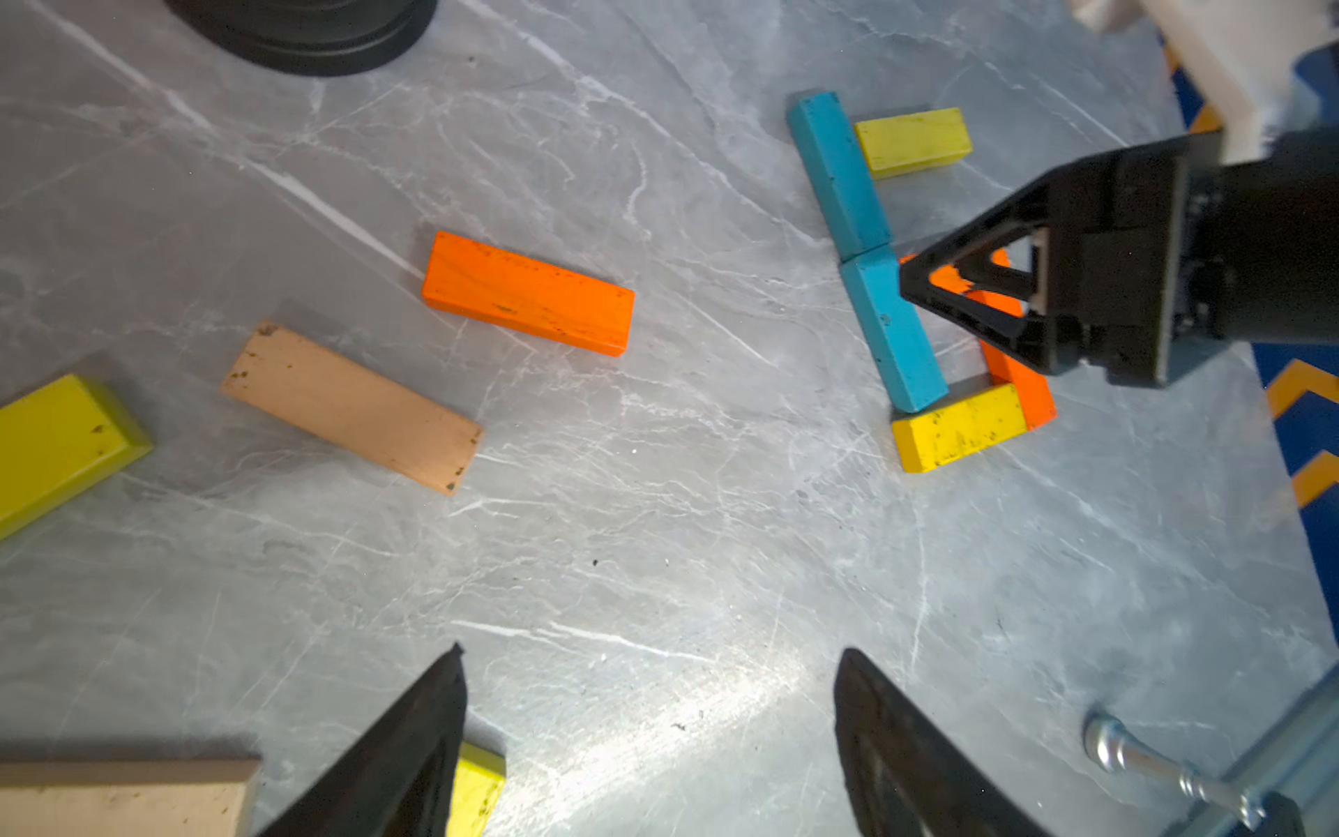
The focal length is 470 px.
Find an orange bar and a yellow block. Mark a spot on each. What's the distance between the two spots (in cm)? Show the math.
Orange bar: at (485, 283), depth ≈ 20.2 cm
Yellow block: at (955, 431), depth ≈ 27.6 cm
Difference across the image ≈ 25.8 cm
Depth difference = 27.6 − 20.2 = 7.4 cm
Total distance = √(difference across the image² + depth difference²) = √(25.8² + 7.4²) = 26.8 cm
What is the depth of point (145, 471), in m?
0.171
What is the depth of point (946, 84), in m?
0.330
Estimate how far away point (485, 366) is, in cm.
21.1
